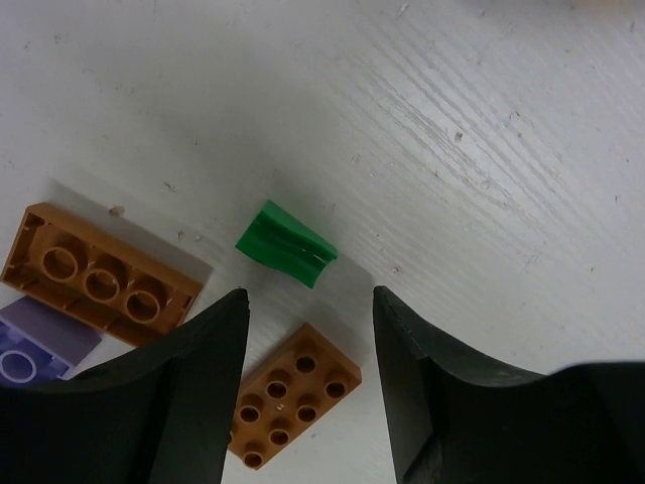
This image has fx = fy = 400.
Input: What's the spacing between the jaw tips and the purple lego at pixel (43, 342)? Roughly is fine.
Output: Around 9 cm, I'd say.
